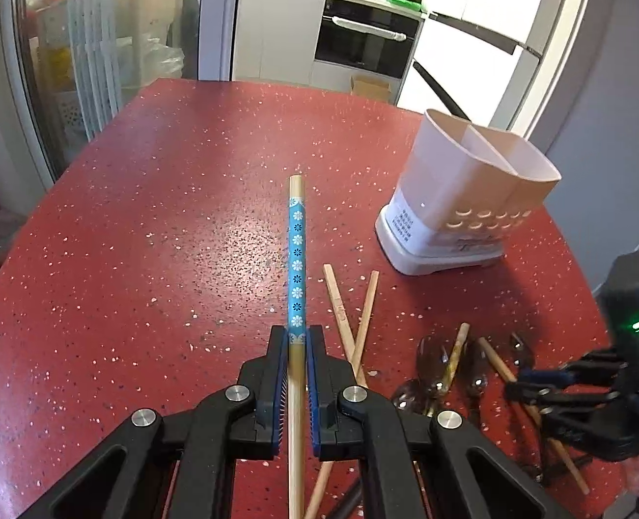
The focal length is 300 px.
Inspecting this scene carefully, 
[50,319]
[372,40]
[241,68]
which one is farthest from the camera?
[241,68]

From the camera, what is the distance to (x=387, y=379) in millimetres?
209

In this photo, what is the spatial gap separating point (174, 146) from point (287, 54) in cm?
173.1

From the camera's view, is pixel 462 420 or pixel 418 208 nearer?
pixel 462 420

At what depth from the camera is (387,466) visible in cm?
5.4

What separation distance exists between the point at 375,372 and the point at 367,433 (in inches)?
5.94

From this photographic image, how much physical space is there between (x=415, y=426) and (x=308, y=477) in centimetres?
12.8

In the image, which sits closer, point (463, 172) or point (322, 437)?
point (322, 437)

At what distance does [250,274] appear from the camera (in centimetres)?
24.3

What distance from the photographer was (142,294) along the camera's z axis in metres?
0.209

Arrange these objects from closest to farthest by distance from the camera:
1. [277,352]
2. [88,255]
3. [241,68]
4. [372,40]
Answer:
[277,352], [88,255], [372,40], [241,68]

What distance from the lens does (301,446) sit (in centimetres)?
10.4

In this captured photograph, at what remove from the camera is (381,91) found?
5.291 feet

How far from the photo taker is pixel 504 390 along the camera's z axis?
8.53 inches

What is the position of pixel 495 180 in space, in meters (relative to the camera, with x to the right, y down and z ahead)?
(0.130, -0.057, 0.191)

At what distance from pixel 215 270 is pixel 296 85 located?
1.943 meters

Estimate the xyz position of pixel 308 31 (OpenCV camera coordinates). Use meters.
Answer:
(-0.040, -1.403, 1.488)

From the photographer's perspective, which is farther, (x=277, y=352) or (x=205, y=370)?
(x=205, y=370)

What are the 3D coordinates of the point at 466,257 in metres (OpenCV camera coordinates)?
(0.148, -0.002, 0.279)

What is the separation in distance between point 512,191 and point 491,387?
165mm

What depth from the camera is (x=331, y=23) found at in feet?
4.719

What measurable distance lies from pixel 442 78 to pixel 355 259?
39.52 inches

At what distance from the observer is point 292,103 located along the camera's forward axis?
1.543ft
